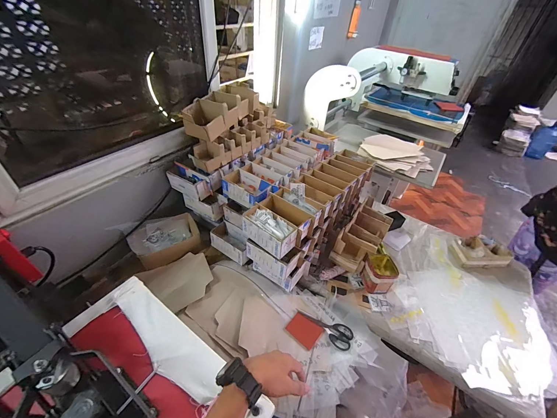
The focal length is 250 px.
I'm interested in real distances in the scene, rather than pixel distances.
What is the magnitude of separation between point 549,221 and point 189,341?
1413 millimetres

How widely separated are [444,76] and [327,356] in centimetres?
158.7

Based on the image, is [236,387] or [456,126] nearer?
[236,387]

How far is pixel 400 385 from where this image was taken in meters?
1.083

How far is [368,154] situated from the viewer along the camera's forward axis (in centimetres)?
128.0

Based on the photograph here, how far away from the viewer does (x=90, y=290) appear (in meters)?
0.807

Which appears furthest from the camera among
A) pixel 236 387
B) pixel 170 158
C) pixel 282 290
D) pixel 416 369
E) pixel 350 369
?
pixel 416 369

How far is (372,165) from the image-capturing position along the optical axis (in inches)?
40.18

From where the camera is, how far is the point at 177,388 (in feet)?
1.669

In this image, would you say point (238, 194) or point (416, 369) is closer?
point (238, 194)

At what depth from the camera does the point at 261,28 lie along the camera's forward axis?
1.192 m

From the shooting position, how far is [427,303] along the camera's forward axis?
83.1 cm

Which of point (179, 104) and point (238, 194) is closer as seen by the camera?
point (238, 194)

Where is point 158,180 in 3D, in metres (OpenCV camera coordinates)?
(-0.440, -0.105, 0.927)

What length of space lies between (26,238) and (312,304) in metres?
0.810

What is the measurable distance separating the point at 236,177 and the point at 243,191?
120 mm

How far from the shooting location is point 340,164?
1.030 m

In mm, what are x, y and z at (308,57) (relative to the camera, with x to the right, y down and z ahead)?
(166, -851, 1421)

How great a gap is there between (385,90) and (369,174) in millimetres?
1008

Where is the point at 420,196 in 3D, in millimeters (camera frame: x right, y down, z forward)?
(1428, -120, 2535)

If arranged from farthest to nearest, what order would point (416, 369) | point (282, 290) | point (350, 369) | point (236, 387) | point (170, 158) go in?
1. point (416, 369)
2. point (170, 158)
3. point (282, 290)
4. point (350, 369)
5. point (236, 387)

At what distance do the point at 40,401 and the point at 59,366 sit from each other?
0.052 m

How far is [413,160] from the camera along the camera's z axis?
4.099ft
